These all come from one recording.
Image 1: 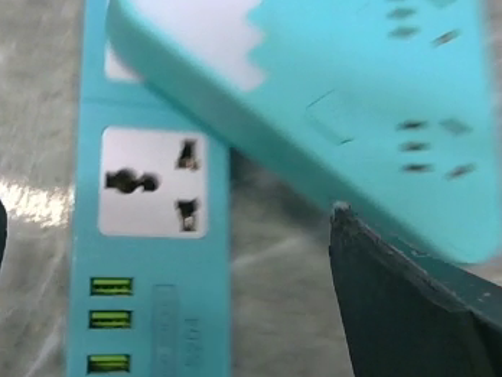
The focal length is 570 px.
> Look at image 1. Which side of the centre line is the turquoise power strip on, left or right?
left
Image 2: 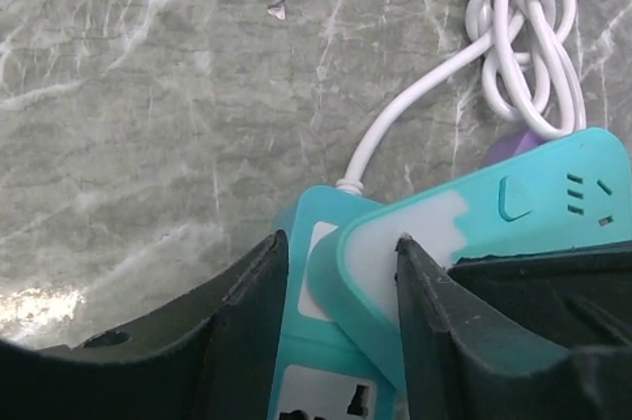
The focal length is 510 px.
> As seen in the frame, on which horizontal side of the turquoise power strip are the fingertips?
left
